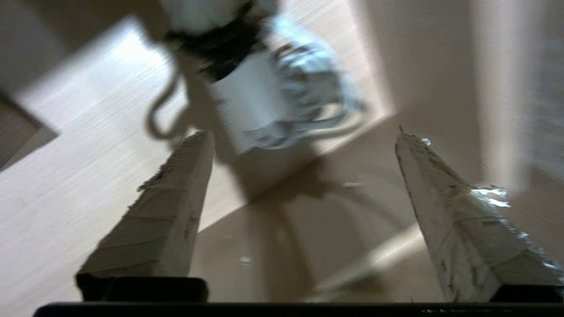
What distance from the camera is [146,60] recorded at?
0.659 feet

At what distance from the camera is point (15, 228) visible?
0.776ft

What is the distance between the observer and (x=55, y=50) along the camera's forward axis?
0.18m

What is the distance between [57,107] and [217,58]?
0.436ft

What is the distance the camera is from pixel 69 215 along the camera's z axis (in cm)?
24.2

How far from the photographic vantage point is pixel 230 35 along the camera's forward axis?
0.16 metres

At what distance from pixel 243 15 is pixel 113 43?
10.0cm

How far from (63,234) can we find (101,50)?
0.17 metres

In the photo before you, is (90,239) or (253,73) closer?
(253,73)

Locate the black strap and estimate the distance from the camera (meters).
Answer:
[220, 49], 0.161 meters

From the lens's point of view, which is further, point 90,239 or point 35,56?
point 90,239

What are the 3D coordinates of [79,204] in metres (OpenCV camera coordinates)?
(-0.178, 0.039, 0.240)

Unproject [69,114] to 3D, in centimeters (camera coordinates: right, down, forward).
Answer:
(-15.9, -3.3, 20.5)

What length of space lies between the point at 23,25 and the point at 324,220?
9.99 inches

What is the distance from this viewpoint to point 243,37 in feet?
0.53

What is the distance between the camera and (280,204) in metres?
0.28

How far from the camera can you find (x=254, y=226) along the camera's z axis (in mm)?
275
